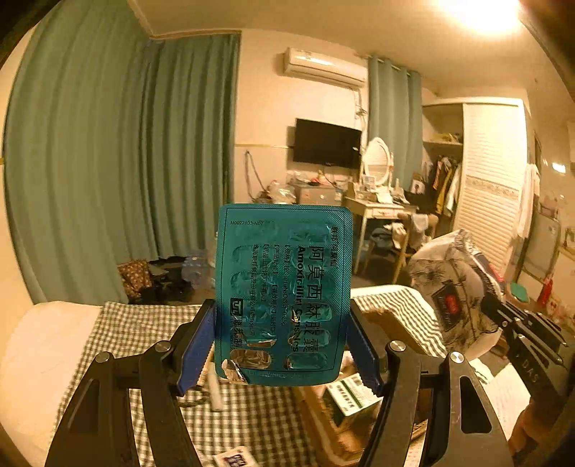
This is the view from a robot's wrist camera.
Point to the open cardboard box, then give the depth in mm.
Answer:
x=316, y=413, 242 mm
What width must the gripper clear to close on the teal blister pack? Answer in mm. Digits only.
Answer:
65
